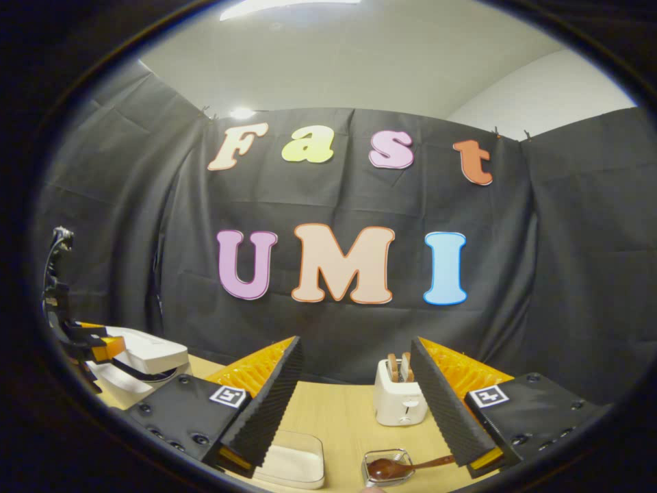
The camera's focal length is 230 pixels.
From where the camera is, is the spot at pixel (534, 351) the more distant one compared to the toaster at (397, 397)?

Yes.

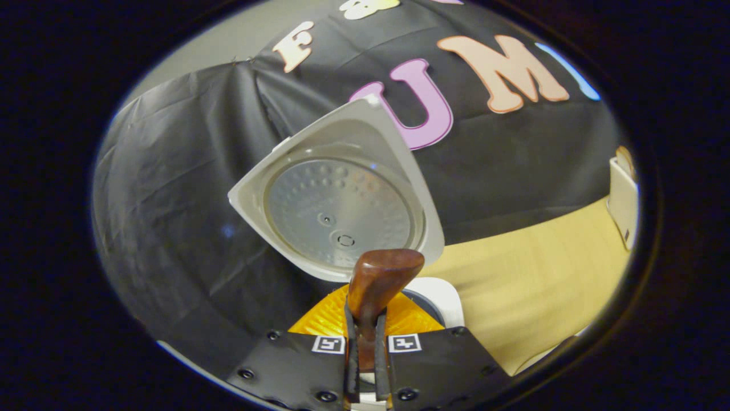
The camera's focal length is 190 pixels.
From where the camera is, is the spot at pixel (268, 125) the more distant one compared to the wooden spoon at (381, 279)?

Yes.

